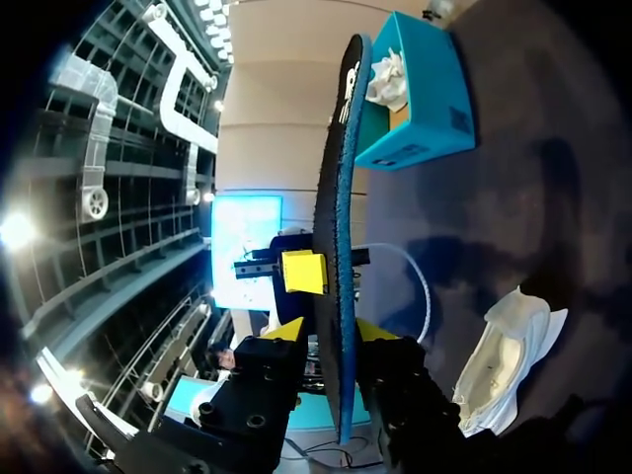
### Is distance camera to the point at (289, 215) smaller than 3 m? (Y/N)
Y.

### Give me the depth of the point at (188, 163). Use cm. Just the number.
404.3

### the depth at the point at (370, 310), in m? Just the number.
0.784

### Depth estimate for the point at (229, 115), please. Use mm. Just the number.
1579

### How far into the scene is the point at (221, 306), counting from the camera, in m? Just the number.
1.716

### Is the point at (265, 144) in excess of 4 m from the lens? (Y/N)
N.

